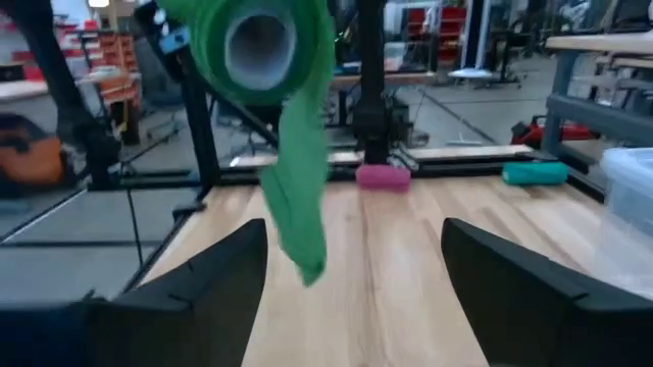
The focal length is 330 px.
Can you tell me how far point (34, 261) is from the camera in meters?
1.830

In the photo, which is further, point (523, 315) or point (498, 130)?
point (498, 130)

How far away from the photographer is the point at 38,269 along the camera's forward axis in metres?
1.762

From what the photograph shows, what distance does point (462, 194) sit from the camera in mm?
630

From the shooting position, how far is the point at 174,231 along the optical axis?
1.840 ft

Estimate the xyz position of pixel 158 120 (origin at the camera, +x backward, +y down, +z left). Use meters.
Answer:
(-4.032, -0.745, 2.037)

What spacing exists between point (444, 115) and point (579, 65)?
7.878 feet

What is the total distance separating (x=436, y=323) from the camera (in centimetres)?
35.7

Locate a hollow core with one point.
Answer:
(260, 42)

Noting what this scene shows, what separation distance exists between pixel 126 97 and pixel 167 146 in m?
0.654

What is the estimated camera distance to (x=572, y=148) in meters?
1.802

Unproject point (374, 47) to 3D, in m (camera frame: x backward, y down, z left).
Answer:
(-0.600, -0.244, -0.091)

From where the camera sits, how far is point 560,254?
0.450m

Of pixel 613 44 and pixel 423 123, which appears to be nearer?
pixel 613 44

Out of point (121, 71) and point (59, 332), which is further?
point (121, 71)

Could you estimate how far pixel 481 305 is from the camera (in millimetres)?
85

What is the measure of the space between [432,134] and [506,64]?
237.8 centimetres

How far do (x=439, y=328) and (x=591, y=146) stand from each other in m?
1.993
